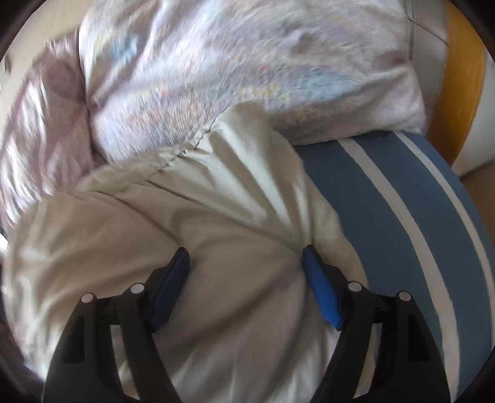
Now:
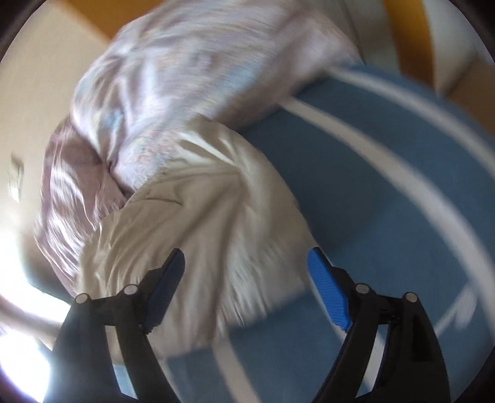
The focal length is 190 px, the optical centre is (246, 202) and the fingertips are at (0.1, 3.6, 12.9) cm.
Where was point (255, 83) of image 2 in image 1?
[334, 101]
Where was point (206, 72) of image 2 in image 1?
[288, 51]
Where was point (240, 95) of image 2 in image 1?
[312, 104]
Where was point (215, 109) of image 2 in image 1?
[272, 103]
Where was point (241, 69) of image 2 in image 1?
[329, 75]
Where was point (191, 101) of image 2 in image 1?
[245, 75]
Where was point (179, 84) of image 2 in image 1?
[243, 44]
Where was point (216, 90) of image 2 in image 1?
[285, 80]
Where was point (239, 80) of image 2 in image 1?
[321, 86]
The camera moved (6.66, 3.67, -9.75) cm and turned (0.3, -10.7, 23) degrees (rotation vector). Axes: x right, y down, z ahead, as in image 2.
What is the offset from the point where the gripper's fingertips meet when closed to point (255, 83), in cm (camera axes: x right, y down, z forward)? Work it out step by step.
Same point in image 1: (334, 101)
Lens distortion: too large to triangulate
Depth by eye ~ 26.5 cm
Right of the camera ~ 1.4 cm
Down from the camera ~ -19.3 cm
Offset = (right, down, depth) - fingertips = (1.4, -19.3, 26.5) - (0.1, 3.6, 12.9) = (1.3, -22.9, 13.6) cm
Is that point where the fingertips would close? no
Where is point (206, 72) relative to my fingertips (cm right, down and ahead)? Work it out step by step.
Same point in image 1: (288, 51)
Lens distortion: too large to triangulate
Depth by eye ~ 23.5 cm
Right of the camera ~ -6.1 cm
Down from the camera ~ -19.8 cm
Offset = (right, down, depth) - fingertips = (-6.1, -19.8, 23.5) - (0.1, 3.6, 12.9) = (-6.2, -23.4, 10.6) cm
Is that point where the fingertips would close? no
